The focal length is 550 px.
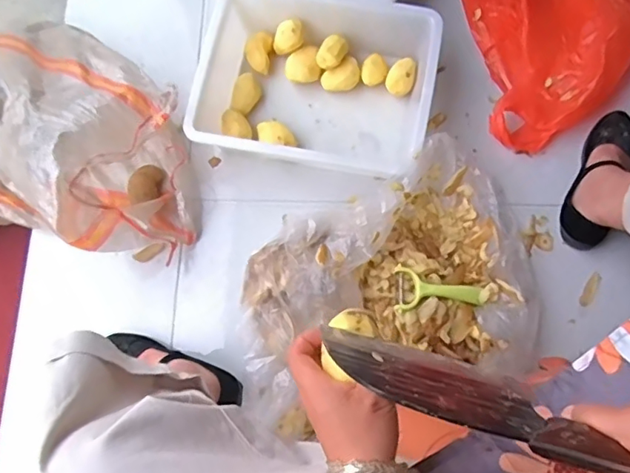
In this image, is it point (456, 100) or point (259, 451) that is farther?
point (456, 100)

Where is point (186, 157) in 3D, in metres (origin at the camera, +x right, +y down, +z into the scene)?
(-0.206, -0.127, 0.883)

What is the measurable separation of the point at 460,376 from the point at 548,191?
0.610 metres

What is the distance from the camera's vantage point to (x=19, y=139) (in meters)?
0.736

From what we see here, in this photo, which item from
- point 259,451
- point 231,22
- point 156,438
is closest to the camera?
point 156,438

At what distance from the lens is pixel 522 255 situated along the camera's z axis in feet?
2.736

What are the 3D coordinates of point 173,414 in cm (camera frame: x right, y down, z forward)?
(-11.5, 14.4, 44.7)

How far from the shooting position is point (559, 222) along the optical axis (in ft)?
2.732

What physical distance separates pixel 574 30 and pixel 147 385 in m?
0.820

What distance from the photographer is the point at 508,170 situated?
2.916 feet

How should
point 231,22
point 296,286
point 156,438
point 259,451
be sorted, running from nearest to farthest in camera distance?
point 156,438
point 259,451
point 296,286
point 231,22

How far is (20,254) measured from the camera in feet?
3.140

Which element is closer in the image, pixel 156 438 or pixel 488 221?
pixel 156 438

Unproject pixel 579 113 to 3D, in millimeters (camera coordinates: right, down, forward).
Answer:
(398, -185, 826)

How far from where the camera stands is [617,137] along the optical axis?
0.825 meters

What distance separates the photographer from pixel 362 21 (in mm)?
874

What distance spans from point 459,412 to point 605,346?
216mm

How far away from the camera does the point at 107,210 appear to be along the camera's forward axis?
30.82 inches

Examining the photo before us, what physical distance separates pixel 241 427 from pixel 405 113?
58.4 centimetres

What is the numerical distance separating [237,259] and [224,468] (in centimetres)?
49.1

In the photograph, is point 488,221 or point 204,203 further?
point 204,203

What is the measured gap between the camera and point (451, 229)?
0.836 metres

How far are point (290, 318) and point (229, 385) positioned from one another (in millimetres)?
130
